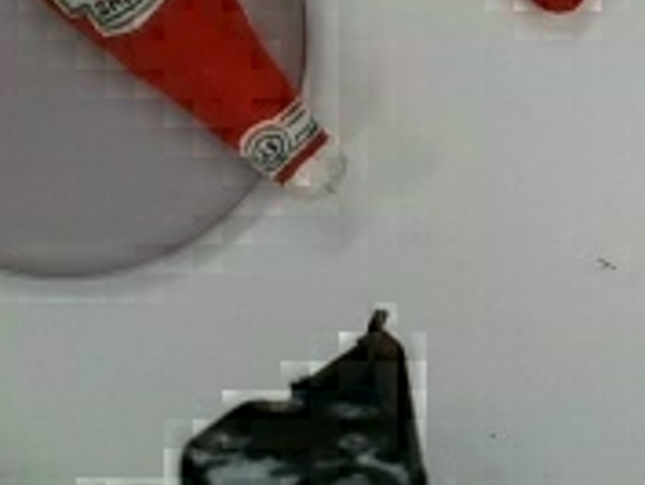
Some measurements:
Q: camera to the white desk located at (643,169) distance pls
No need to be exact. Reply in plain English.
A: The z-distance from the camera to the white desk located at (643,169) is 55 centimeters.
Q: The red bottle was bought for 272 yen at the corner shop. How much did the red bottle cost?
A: It cost 272 yen.
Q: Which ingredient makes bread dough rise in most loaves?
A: Yeast.
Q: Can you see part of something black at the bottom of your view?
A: Yes, a black part is visible.
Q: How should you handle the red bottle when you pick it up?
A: Grip it gently around the body so you don't squeeze out what's inside.
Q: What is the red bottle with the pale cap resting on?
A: It is resting on a round, greyish-mauve plate.
Q: Estimate how far from the lens the spot at (603,381) is. No need to be exact. Reply in plain English.
A: The spot at (603,381) appears at a camera distance of 55 centimeters.
